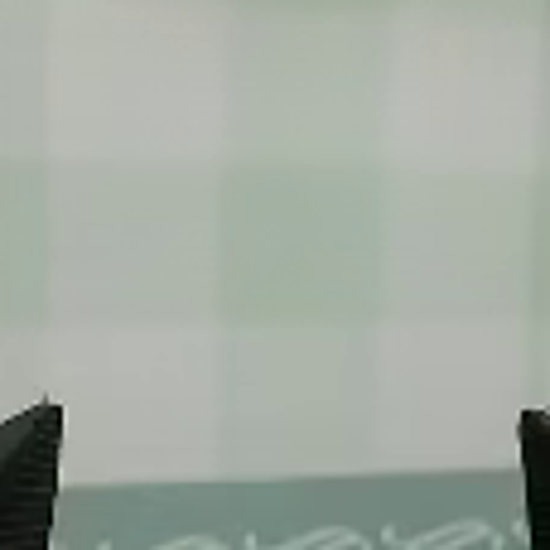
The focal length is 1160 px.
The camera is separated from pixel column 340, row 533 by 28cm.
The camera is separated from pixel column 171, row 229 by 27cm.
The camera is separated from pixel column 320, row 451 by 28cm.
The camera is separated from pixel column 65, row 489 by 27cm.
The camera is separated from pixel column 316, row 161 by 27cm.
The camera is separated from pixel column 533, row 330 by 29cm.
